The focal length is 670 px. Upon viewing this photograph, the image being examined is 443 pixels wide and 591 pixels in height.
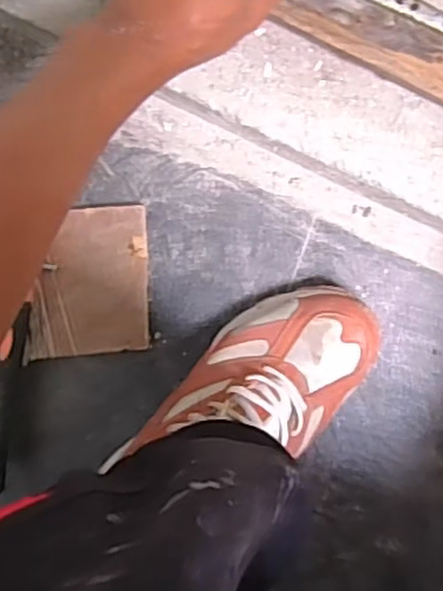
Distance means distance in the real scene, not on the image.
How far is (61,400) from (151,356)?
0.083m

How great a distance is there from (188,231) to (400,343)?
209mm

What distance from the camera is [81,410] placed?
0.608m

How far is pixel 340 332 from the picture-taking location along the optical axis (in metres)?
0.532

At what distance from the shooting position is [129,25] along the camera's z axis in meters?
0.336

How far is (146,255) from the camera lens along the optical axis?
0.574 meters

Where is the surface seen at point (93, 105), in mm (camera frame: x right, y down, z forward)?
(-63, -94, 327)

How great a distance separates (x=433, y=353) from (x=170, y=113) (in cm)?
30.9

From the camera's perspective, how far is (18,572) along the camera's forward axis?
0.220 m

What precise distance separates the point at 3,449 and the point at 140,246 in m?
0.185

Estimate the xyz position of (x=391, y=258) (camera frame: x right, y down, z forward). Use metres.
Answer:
(0.150, -0.034, 0.582)

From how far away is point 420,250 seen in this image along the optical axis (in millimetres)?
578

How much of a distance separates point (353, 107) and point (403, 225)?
165mm

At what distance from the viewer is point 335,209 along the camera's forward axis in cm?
57.5

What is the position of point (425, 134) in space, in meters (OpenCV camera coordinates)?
(0.138, -0.109, 0.434)

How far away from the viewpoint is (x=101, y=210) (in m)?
0.570

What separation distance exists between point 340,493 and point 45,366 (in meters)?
0.272

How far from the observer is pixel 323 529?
62.2 centimetres
